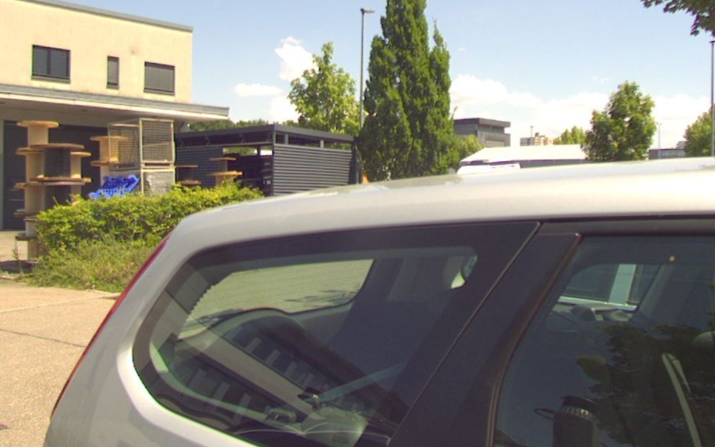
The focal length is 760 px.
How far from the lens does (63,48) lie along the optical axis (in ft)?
97.9

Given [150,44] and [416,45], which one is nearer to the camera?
[416,45]

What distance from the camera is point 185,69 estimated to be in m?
34.4

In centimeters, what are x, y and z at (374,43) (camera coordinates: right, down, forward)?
(59, -633, 2724)

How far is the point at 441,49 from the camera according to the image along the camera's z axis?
26.8 metres

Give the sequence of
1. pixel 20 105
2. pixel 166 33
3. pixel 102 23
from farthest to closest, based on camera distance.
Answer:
pixel 166 33
pixel 102 23
pixel 20 105

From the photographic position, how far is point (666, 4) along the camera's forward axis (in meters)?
10.5

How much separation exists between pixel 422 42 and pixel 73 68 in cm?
1434

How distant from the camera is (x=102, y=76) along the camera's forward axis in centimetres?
3122

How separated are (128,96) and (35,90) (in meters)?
6.29

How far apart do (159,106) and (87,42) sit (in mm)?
4371

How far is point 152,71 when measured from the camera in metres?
33.2

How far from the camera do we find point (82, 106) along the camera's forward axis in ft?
90.0

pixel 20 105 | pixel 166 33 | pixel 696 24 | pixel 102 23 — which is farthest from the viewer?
pixel 166 33

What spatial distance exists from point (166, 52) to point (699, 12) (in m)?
26.8

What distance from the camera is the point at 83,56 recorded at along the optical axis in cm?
3048

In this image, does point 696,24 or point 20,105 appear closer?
point 696,24

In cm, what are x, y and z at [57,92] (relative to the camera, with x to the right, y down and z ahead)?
(-1218, -518, 2971)

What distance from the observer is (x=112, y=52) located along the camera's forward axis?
31509mm

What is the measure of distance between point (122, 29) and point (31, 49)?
425 centimetres

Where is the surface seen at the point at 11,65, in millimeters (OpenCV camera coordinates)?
(-13446, -5954, 28264)

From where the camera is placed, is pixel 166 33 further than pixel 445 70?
Yes

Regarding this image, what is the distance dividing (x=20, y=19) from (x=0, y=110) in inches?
142
